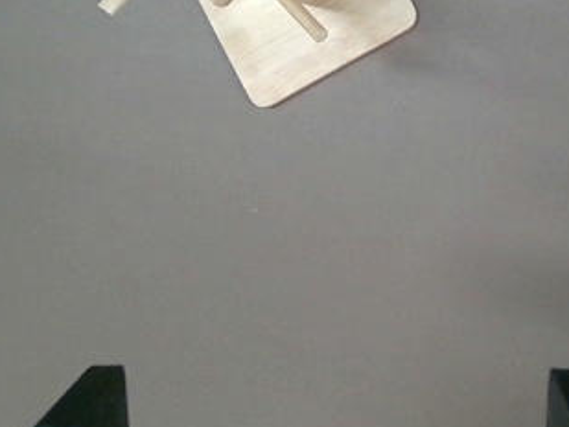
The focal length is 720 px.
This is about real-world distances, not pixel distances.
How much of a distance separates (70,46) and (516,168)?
1.365ft

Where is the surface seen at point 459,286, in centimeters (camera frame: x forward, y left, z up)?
(60.0, -14.8, -6.2)

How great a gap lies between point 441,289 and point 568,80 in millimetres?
205

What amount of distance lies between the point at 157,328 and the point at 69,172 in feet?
0.545

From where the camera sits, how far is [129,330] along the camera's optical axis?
2.284 feet

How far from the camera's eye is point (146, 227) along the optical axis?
0.677m

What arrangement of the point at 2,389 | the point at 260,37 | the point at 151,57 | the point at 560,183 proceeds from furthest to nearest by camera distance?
1. the point at 2,389
2. the point at 151,57
3. the point at 260,37
4. the point at 560,183

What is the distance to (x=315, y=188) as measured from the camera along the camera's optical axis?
625 mm

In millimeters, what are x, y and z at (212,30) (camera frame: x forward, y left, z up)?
(631, 63, 162)

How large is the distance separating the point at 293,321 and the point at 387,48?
253 mm

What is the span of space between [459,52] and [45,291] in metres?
0.444

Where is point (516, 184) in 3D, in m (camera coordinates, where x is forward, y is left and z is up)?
(0.574, -0.192, 0.023)

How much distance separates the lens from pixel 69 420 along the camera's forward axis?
138 mm

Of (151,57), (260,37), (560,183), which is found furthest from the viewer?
(151,57)

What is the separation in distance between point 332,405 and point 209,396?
115mm

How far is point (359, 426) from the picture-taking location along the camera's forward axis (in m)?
0.645

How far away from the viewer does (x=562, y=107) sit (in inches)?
21.80

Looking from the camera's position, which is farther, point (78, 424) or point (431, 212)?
point (431, 212)

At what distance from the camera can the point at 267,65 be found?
61.3cm

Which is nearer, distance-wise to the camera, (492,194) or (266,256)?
(492,194)

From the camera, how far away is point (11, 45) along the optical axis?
2.264 ft

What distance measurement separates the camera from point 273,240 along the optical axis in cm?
64.3

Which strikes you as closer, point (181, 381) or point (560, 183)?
point (560, 183)
